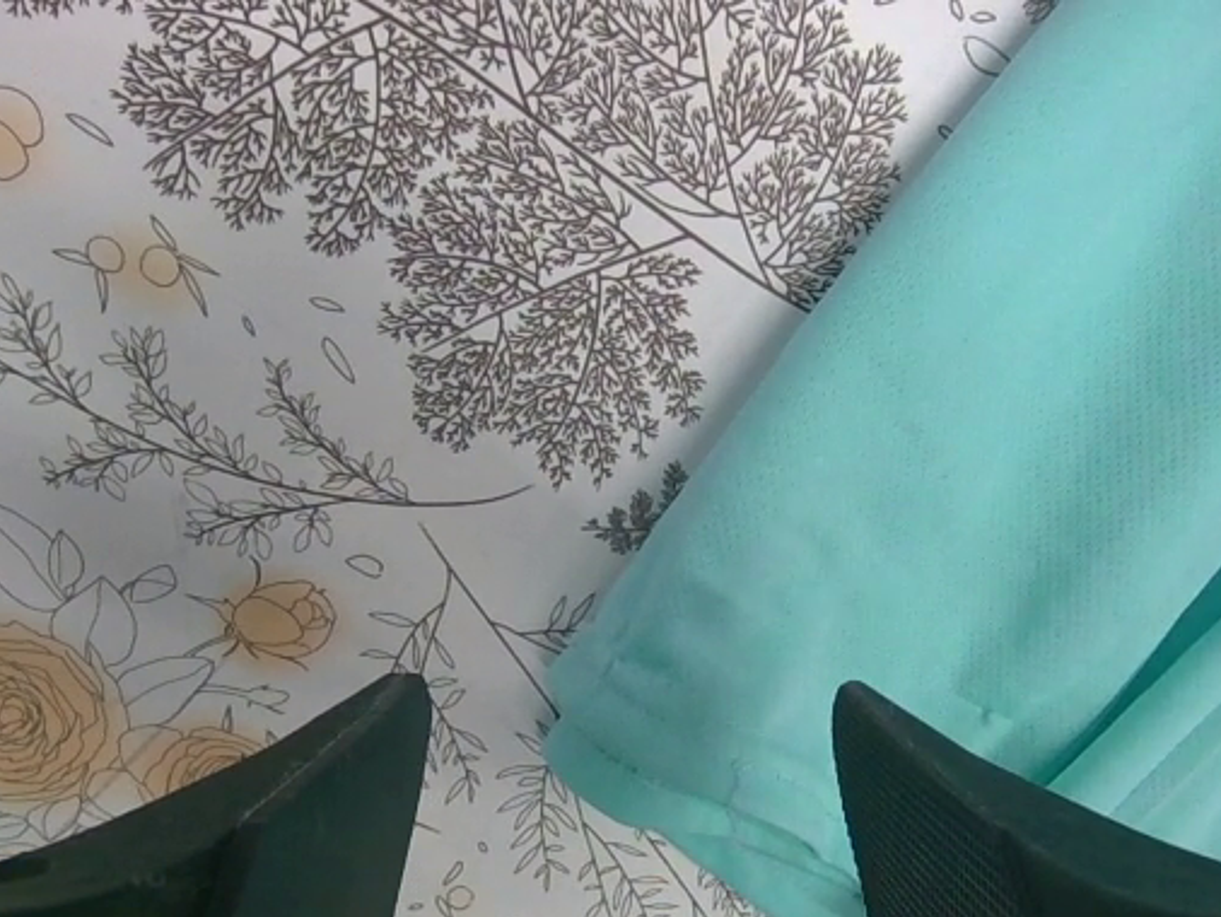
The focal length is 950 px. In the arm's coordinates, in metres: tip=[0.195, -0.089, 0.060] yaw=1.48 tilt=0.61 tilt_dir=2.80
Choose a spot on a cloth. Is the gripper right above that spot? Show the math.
Cloth: at (1101, 524)
Where the gripper would land: (588, 618)
Gap right in the picture ≈ 0.109 m
Gap up in the picture ≈ 0.016 m
Picture right, in the arm's axes = (cos(yaw), sin(yaw)) = (cos(1.48), sin(1.48)) = (0.091, 0.996)
Picture up, in the arm's axes = (-sin(yaw), cos(yaw)) = (-0.996, 0.091)
Move = gap right * picture right + gap up * picture up = 0.109 * (0.091, 0.996) + 0.016 * (-0.996, 0.091) = (-0.006, 0.110) m
New position = tip + move = (0.195, -0.089) + (-0.006, 0.110) = (0.189, 0.021) m
Distance to move = sqrt((-0.006)^2 + 0.110^2) = 0.110 m
Lined up (within 0.02 m)? 0.110 >= 0.02, so no
